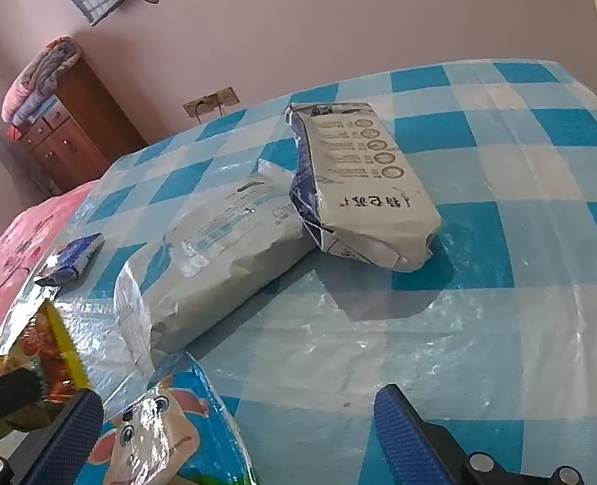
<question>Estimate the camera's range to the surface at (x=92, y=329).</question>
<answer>approx. 20.9 centimeters</answer>
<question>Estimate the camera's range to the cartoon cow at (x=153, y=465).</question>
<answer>approx. 9.0 centimeters</answer>
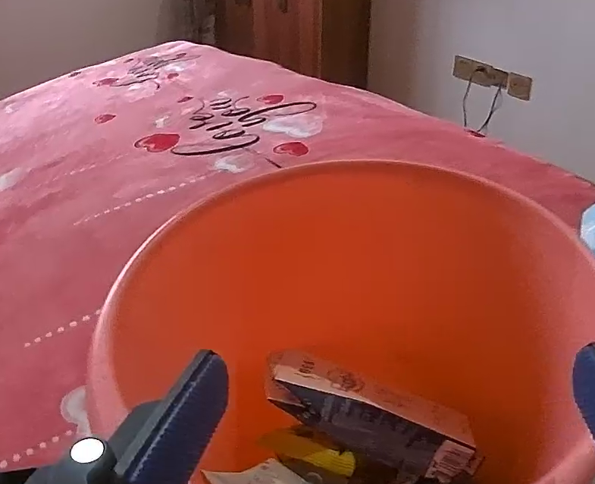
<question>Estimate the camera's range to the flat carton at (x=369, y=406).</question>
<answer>approx. 25.4 centimeters</answer>
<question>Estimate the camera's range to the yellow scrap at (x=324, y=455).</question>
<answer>approx. 25.4 centimeters</answer>
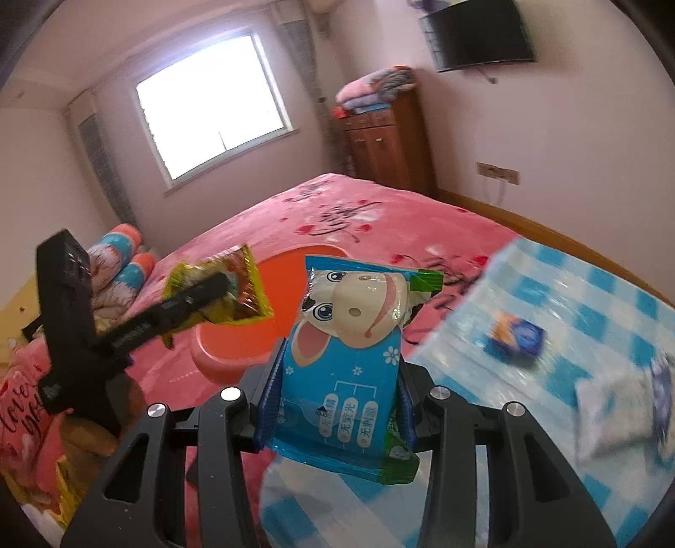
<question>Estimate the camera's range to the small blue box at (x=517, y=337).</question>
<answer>approx. 25.5 centimeters</answer>
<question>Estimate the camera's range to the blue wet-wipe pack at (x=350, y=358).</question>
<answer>approx. 9.3 centimeters</answer>
